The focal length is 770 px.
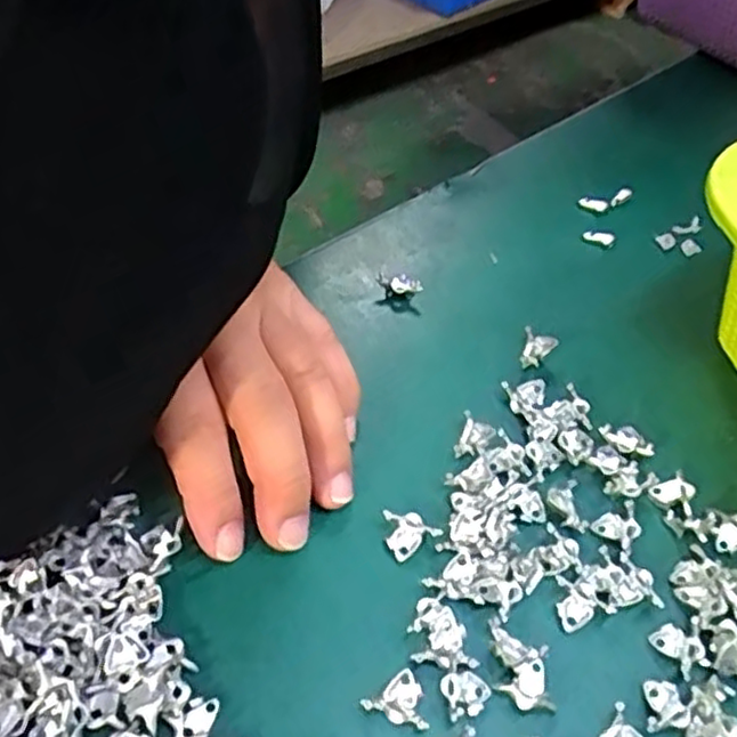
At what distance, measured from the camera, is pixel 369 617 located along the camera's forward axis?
228mm

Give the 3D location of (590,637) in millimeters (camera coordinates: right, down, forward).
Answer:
(65, 78, 224)

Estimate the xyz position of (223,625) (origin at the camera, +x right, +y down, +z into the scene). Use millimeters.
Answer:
(-42, 75, 224)

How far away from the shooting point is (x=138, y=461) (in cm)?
23.5

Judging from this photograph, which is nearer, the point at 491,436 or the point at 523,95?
the point at 491,436

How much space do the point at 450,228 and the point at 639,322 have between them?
0.088 meters

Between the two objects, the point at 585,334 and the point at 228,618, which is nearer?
the point at 228,618

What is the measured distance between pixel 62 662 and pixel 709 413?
0.225 m

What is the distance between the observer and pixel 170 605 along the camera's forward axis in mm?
225

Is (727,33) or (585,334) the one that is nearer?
(585,334)

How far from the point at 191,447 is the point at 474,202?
179mm

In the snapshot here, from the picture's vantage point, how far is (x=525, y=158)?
0.361 meters

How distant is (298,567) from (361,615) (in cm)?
2.4

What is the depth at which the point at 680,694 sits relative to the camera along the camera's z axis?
211 mm

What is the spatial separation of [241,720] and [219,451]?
0.075m

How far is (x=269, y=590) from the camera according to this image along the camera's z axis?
0.761 feet

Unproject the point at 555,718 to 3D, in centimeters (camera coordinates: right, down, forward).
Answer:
(5.1, 9.6, 21.1)

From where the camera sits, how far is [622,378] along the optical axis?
0.938 feet

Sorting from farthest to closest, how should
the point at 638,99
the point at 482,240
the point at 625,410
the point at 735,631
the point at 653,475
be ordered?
the point at 638,99 → the point at 482,240 → the point at 625,410 → the point at 653,475 → the point at 735,631

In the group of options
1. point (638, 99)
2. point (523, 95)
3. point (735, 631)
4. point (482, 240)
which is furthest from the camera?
point (523, 95)

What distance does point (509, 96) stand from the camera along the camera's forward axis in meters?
1.671

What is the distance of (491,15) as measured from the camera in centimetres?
159.4

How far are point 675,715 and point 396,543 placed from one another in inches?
3.53
